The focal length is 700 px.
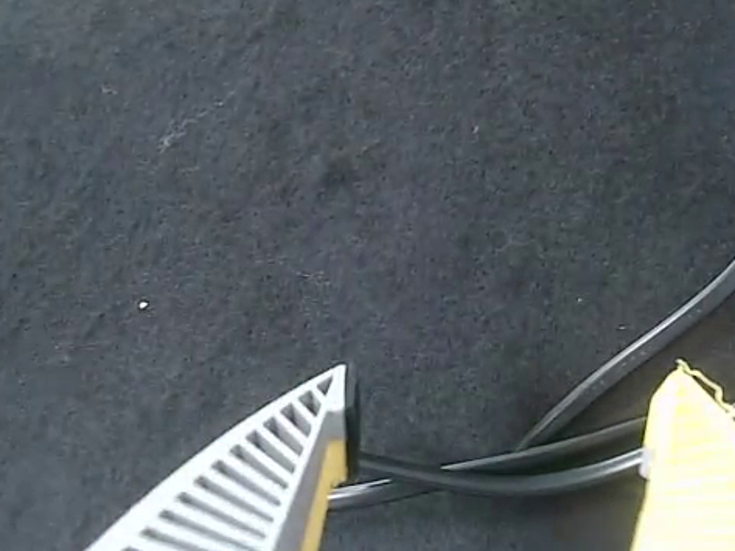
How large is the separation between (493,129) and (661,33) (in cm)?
5.3

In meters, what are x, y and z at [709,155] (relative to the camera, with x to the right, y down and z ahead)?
(0.087, -0.030, 0.178)

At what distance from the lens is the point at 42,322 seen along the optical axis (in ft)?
0.674

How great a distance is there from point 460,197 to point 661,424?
9.3cm

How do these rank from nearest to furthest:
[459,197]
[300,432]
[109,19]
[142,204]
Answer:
[300,432] < [459,197] < [142,204] < [109,19]

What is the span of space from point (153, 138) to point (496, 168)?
0.340 feet

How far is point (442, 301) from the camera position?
0.182 m

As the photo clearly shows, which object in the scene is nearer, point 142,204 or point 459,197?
point 459,197

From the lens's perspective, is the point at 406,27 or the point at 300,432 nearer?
the point at 300,432

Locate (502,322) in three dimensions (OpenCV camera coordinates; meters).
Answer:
(0.034, 0.012, 0.177)

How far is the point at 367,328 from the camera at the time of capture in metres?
0.184

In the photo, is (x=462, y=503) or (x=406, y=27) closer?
(x=462, y=503)

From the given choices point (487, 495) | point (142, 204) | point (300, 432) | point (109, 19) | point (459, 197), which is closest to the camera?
point (300, 432)

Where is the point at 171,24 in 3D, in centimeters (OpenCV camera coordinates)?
(-6.2, -8.0, 22.7)

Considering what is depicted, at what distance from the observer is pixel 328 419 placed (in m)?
0.112

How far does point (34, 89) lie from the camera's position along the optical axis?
9.08 inches

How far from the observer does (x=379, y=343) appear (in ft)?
0.597

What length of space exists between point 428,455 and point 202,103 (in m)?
0.124

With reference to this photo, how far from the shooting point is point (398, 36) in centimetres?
20.7

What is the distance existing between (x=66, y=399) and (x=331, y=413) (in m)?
0.114

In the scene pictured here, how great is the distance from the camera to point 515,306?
0.582 feet

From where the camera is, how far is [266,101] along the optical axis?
211mm

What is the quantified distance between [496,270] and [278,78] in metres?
0.089
